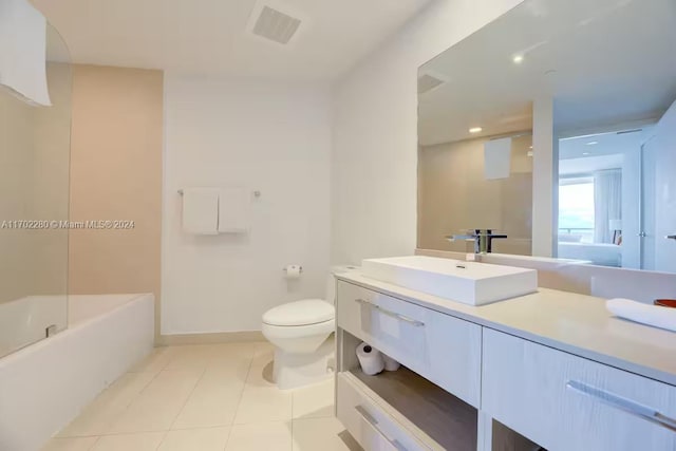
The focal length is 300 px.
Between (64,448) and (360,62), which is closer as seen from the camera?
(64,448)

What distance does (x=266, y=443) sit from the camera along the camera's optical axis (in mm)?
1333

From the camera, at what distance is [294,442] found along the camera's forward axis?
1.34 meters

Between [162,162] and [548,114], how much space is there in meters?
2.56

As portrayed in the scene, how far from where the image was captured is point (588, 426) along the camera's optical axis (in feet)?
1.76

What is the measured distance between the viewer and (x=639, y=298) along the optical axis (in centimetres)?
87

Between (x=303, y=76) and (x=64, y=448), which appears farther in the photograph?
(x=303, y=76)

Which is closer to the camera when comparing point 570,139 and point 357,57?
point 570,139

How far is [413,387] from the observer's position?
1238 millimetres

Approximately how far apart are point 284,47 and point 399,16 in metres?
0.80

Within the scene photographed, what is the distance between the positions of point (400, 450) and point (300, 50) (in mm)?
2280

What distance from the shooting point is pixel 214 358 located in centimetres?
219

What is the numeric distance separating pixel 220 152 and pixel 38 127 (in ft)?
3.60

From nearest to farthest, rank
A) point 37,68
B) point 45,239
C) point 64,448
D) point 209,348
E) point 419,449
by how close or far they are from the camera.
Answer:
point 419,449 < point 64,448 < point 37,68 < point 45,239 < point 209,348

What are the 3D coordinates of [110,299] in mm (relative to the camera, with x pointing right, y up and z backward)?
(-1719, -558, -2268)

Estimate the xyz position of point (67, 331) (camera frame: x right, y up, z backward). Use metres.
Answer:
(-1.38, -0.54, -1.53)

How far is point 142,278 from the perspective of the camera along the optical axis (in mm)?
2377

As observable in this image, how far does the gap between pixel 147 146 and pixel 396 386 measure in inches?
97.3

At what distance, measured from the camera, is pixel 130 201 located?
2.37 metres

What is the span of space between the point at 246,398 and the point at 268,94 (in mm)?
2279

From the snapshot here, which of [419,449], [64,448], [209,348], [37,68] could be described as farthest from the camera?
[209,348]

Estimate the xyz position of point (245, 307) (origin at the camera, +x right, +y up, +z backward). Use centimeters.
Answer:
(-78, -70, -254)

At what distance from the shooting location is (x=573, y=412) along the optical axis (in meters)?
0.56
